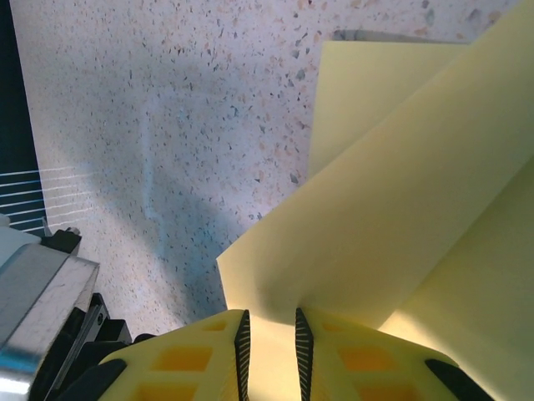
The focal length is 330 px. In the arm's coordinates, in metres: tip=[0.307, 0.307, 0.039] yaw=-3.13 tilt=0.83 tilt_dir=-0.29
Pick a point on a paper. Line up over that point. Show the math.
Paper: pixel (400, 210)
Going straight down, the gripper lands at: (304, 307)
Offset right in the image ≈ 0.023 m
Offset up in the image ≈ 0.033 m
Image right, in the arm's axes = (cos(yaw), sin(yaw)) = (cos(-3.13), sin(-3.13)) = (-1.000, -0.012)
Image up, in the arm's axes = (-sin(yaw), cos(yaw)) = (0.012, -1.000)
Move = offset right × image right + offset up × image up = 0.023 × (-1.000, -0.012) + 0.033 × (0.012, -1.000) = (-0.023, -0.033) m
Goal = tip + move = (0.307, 0.307) + (-0.023, -0.033) = (0.284, 0.274) m
Distance to move = √((-0.023)² + (-0.033)²) = 0.040 m
Lined up before moving (within 0.02 m)? 0.040 ≥ 0.02, so no
